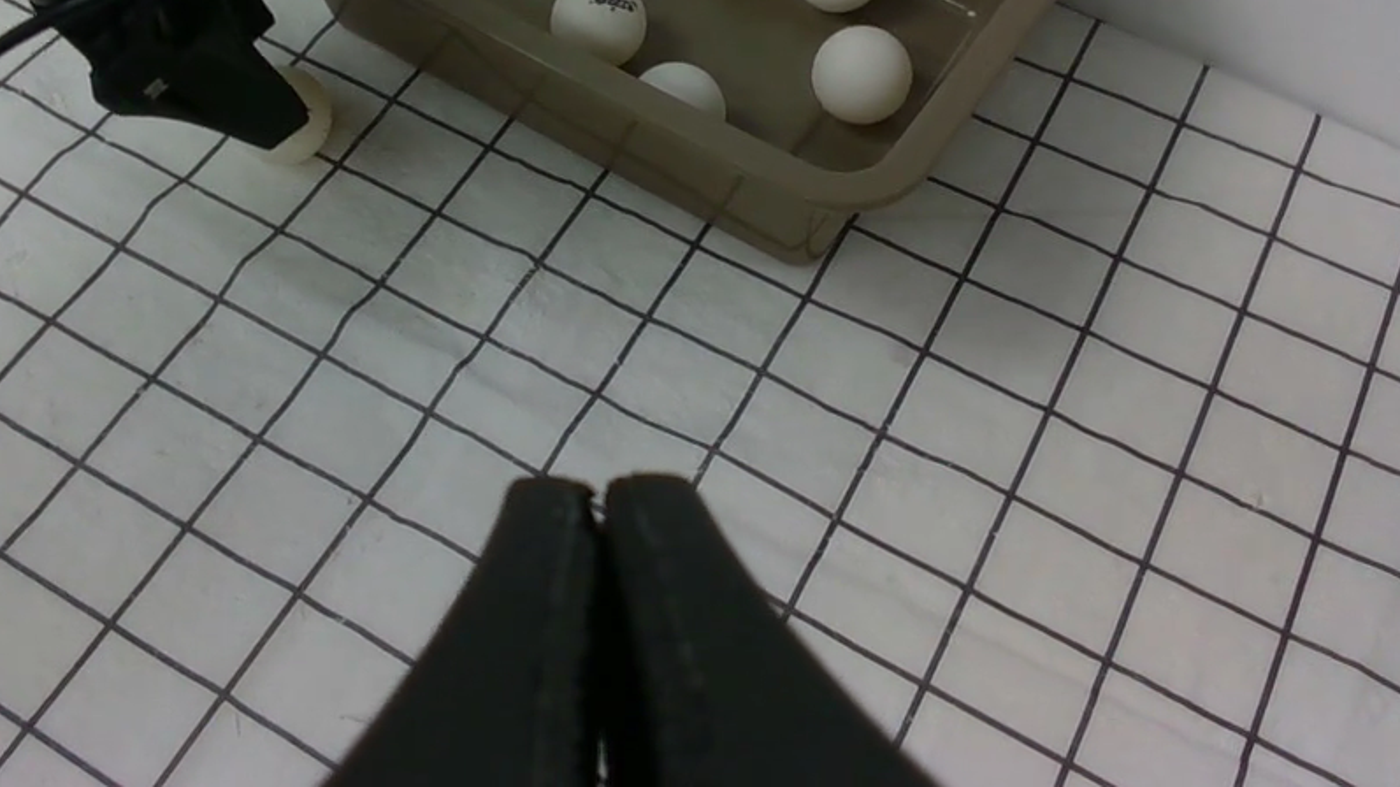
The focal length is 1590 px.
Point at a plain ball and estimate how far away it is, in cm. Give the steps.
Position in the image: (859, 72)
Endpoints: (812, 74), (912, 74)
Size in pixels = 912 - 812 = 100 px
Actual size ≈ 4.0 cm
Depth = focal length * actual size / size in pixels = 1590 * 4.0 / 100 = 63.6 cm
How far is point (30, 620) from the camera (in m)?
0.53
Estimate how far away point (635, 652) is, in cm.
9.4
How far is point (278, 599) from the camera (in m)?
0.54
